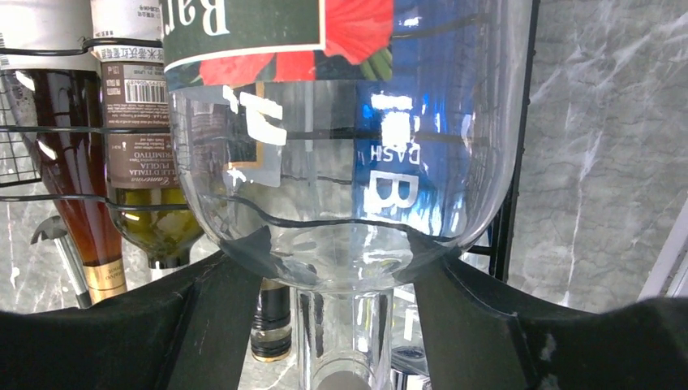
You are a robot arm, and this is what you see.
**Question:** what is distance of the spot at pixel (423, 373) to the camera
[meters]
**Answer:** around 0.216 m

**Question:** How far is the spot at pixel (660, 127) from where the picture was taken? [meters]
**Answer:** around 0.208 m

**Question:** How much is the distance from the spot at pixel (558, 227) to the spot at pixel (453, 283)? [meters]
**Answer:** around 0.187 m

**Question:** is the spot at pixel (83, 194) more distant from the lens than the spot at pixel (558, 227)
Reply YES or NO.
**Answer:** YES

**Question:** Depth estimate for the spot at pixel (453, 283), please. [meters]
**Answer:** around 0.087 m

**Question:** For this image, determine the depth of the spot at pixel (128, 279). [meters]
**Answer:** around 0.366 m

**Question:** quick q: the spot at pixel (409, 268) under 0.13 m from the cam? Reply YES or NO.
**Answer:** YES

